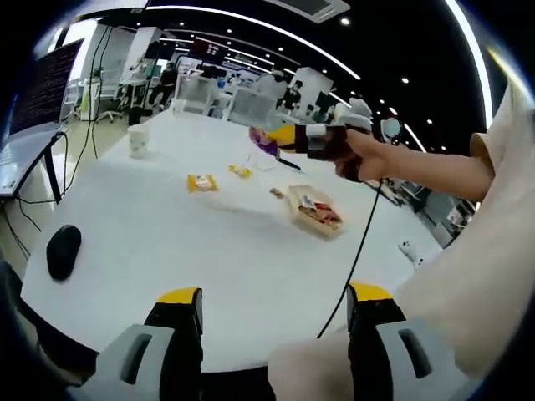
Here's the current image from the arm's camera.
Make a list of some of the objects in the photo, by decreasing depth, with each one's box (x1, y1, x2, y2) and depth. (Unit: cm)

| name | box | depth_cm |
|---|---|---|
| black computer monitor | [315, 92, 336, 112] | 354.8 |
| white office chair | [227, 88, 277, 129] | 164.3 |
| white office chair | [176, 76, 218, 115] | 155.1 |
| white paper cup | [171, 99, 187, 116] | 76.4 |
| white paper cup | [398, 241, 420, 262] | 59.1 |
| yellow snack packet | [229, 165, 252, 178] | 52.4 |
| open snack box | [288, 185, 343, 238] | 51.8 |
| yellow snack packet | [187, 175, 218, 193] | 39.3 |
| white paper cup | [127, 124, 150, 159] | 35.5 |

